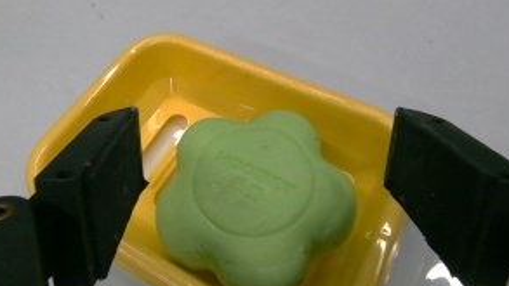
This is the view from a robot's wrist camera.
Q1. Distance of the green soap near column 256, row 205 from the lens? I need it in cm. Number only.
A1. 11.3

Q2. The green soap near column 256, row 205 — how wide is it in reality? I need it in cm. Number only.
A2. 6.0

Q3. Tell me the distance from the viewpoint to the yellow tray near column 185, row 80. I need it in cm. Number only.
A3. 18.0

